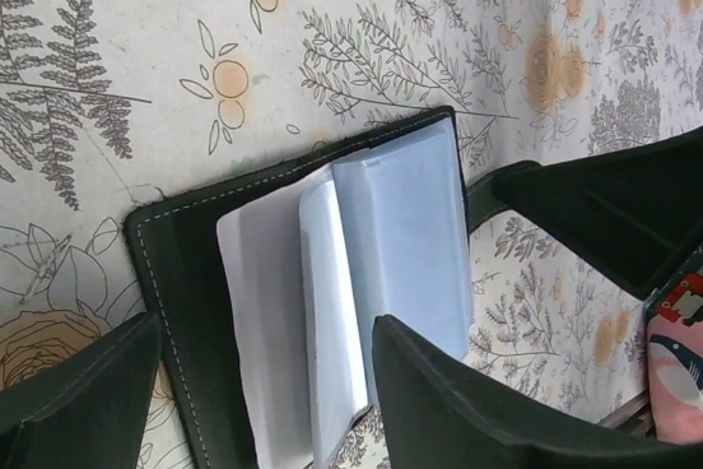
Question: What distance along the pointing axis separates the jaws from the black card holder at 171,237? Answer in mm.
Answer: I'd say 19 millimeters.

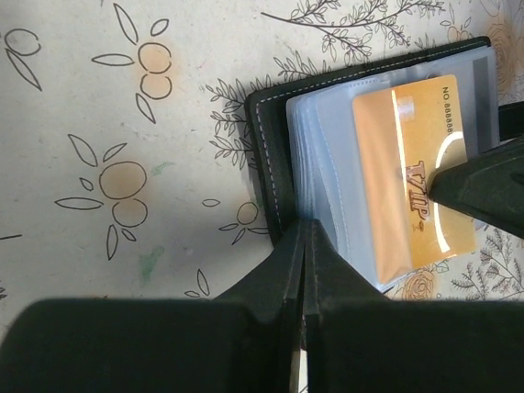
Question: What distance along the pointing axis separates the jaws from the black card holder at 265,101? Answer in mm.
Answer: I'd say 24 millimeters.

